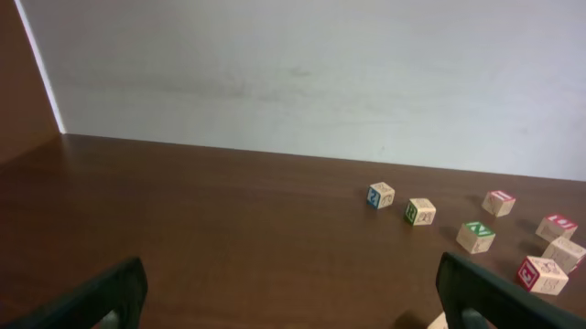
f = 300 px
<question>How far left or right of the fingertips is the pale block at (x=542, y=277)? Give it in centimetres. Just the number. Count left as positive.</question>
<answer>-28.7</answer>
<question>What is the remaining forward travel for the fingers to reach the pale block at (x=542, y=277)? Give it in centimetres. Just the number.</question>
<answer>17.7</answer>
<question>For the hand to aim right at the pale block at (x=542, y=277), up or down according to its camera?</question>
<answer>down</answer>
